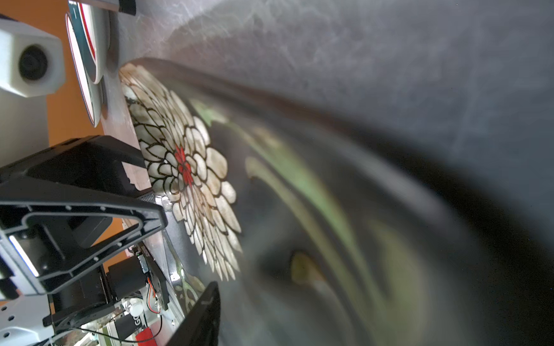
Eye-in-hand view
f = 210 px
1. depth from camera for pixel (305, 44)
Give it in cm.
approx. 7.6 cm
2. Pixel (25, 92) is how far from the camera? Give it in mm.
approx. 118 mm
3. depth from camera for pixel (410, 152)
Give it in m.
approx. 0.062 m
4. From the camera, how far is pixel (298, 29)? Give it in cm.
approx. 7.7 cm
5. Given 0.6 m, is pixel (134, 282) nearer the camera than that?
yes
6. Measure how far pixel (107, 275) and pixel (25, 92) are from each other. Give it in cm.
approx. 38.3 cm
